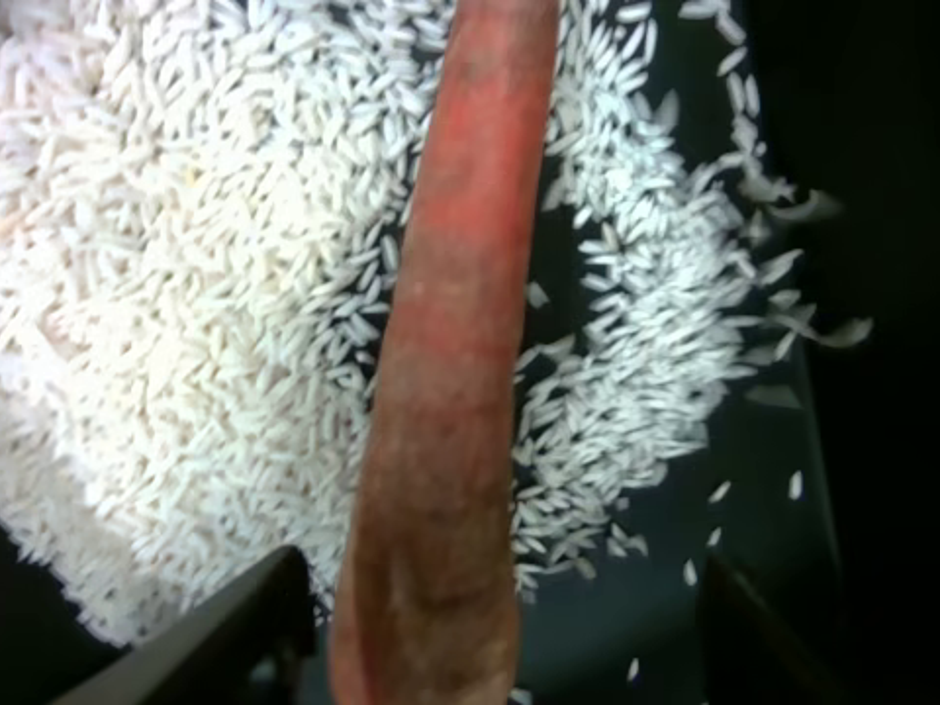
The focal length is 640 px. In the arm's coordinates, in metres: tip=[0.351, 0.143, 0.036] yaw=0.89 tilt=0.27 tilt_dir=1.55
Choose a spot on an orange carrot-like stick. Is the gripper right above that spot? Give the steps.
Orange carrot-like stick: pixel (449, 392)
Going straight down, the gripper lands at: (486, 527)
Offset right in the picture: about -0.006 m
Offset up in the picture: about 0.023 m
Picture right, in the arm's axes = (cos(yaw), sin(yaw)) = (cos(0.89), sin(0.89)) = (0.629, 0.777)
Picture up, in the arm's axes = (-sin(yaw), cos(yaw)) = (-0.777, 0.629)
Move = offset right * picture right + offset up * picture up = -0.006 * (0.629, 0.777) + 0.023 * (-0.777, 0.629) = (-0.022, 0.010) m
Goal = tip + move = (0.351, 0.143) + (-0.022, 0.010) = (0.329, 0.153) m
Distance to move = sqrt((-0.022)^2 + 0.010^2) = 0.024 m
Lined up (within 0.02 m)? 0.024 >= 0.02, so no
